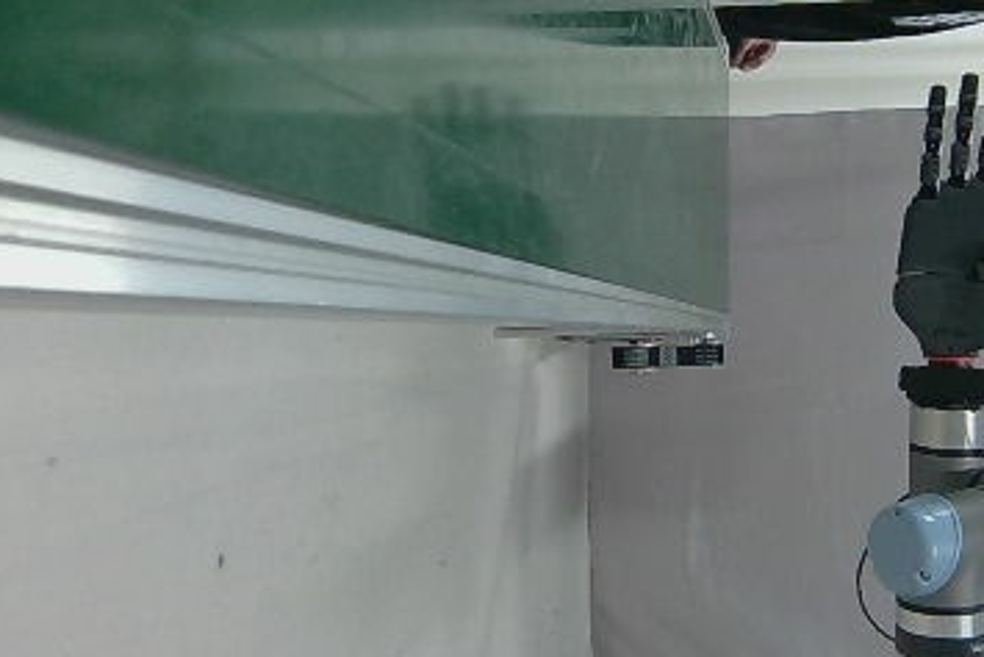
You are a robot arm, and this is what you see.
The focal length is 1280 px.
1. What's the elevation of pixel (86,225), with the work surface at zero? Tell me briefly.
Its height is 0.0 cm.
